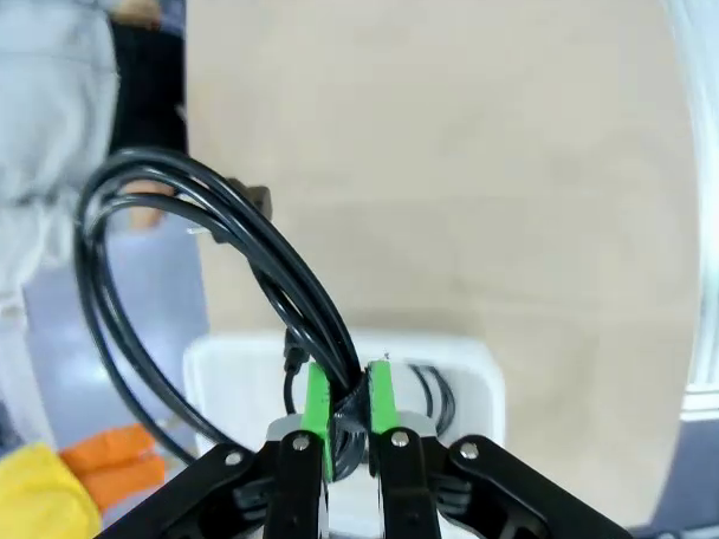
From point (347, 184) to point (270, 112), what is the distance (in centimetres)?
13.2

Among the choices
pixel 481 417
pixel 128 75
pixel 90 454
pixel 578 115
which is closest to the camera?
pixel 578 115

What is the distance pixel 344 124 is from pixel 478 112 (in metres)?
0.143

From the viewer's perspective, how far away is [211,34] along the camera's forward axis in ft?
1.603

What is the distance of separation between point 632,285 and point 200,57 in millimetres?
584

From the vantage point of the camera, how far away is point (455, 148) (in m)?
0.413

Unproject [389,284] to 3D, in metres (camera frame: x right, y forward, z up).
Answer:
(0.032, 0.462, -0.016)

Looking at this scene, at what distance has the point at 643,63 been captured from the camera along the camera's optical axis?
12.89 inches

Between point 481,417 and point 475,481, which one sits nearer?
point 475,481

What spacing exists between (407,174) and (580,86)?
0.662ft

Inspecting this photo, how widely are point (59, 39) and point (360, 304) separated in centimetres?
55.8

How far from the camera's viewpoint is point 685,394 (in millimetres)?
359

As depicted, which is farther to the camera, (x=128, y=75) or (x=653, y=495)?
(x=128, y=75)

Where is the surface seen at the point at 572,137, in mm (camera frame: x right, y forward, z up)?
(208, 370, 129)

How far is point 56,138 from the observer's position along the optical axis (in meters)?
0.442

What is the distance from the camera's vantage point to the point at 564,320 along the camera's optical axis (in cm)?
40.2

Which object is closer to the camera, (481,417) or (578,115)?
(578,115)

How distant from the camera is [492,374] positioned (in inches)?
12.88

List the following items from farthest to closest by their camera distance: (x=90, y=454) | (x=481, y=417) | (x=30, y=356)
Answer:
(x=30, y=356)
(x=90, y=454)
(x=481, y=417)

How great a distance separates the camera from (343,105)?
0.446 meters

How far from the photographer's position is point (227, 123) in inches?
19.70

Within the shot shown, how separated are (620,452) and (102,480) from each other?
1573 millimetres

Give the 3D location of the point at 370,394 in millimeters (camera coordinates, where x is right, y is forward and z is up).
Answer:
(4, 129, -38)
